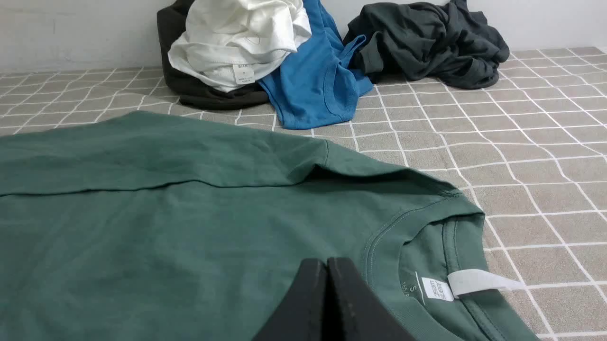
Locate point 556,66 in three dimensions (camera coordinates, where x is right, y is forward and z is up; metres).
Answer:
(0.364, 0.647, 0.168)

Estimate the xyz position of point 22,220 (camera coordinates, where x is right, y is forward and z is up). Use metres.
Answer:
(-0.264, 0.393, -0.039)

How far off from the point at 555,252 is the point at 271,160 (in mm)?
272

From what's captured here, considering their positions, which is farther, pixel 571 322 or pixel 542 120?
pixel 542 120

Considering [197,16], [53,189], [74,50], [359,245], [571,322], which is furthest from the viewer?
[74,50]

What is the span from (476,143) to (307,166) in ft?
0.648

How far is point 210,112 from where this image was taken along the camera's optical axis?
57.0cm

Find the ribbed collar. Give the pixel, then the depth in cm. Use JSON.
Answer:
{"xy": [403, 228], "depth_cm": 35.9}

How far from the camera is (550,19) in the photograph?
683mm

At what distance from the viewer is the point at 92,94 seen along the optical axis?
0.655m

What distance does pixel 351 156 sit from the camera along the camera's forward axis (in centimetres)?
42.0

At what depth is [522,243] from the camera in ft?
1.114

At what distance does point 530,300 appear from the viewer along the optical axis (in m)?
0.293

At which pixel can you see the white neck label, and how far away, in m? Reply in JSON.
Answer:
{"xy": [474, 282], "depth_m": 0.307}

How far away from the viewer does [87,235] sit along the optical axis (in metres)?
0.374

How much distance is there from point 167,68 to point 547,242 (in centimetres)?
51.7

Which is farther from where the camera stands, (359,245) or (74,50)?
(74,50)

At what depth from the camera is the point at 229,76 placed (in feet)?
1.823

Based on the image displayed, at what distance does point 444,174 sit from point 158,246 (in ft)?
0.902
